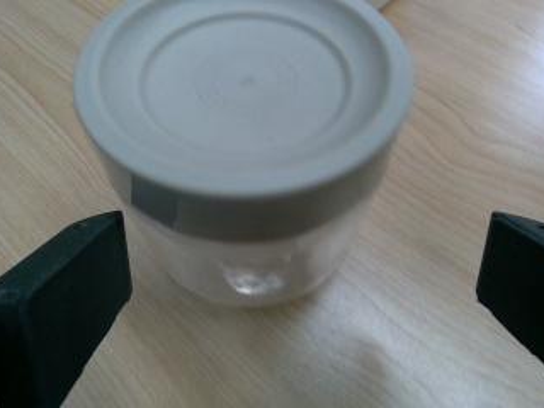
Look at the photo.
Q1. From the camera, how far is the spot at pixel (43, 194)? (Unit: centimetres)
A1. around 16.7 cm

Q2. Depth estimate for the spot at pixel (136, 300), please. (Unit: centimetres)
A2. around 14.4 cm

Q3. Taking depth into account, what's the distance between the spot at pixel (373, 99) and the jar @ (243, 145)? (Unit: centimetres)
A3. around 3.2 cm

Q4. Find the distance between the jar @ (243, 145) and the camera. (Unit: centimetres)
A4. around 8.2 cm

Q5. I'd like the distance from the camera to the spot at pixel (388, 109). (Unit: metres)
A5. around 0.082 m

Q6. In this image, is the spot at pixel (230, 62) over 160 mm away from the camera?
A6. no

